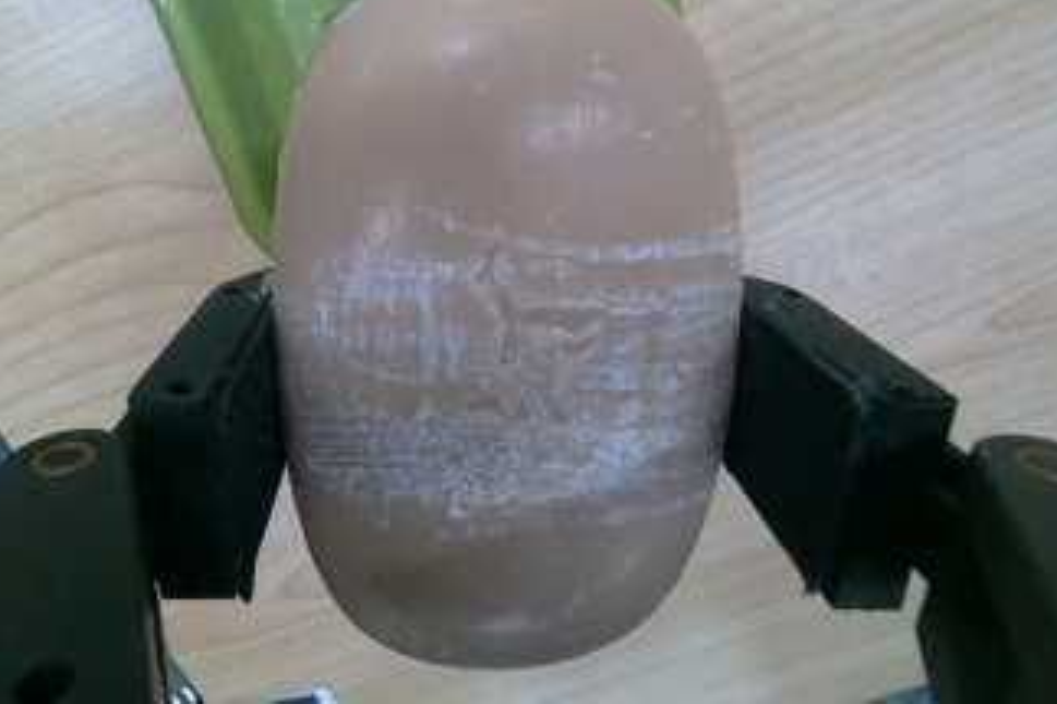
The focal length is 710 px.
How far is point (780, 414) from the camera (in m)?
0.077
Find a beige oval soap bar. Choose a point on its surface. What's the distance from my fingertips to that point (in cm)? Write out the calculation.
Where the fingertips would meet: pixel (489, 358), depth ≈ 11.4 cm
Beige oval soap bar: pixel (508, 237), depth ≈ 6.7 cm
Forward = object depth - fingertip depth = 6.7 - 11.4 = -4.7 cm
Right of the fingertips ≈ -0.2 cm
Down from the fingertips ≈ -1.4 cm
Distance = √(forward² + right² + down²) = √((-4.7)² + (-0.2)² + (-1.4)²) = 4.9 cm
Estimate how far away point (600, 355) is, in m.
0.070
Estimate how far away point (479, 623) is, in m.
0.079
